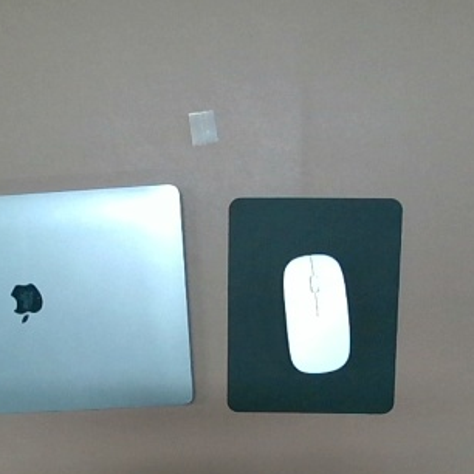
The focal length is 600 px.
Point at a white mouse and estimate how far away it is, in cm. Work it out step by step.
Position in the image: (318, 315)
Edge pixels: (311, 256), (322, 372)
Apparent span = √((322 - 311)² + (372 - 256)²) = 117 px
Physical span ≈ 11.2 cm
Distance = focal length × physical span / apparent span = 600 × 11.2 / 117 = 57.4 cm
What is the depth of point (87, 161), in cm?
57.0
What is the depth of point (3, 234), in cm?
57.4
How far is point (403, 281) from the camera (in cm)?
57.3
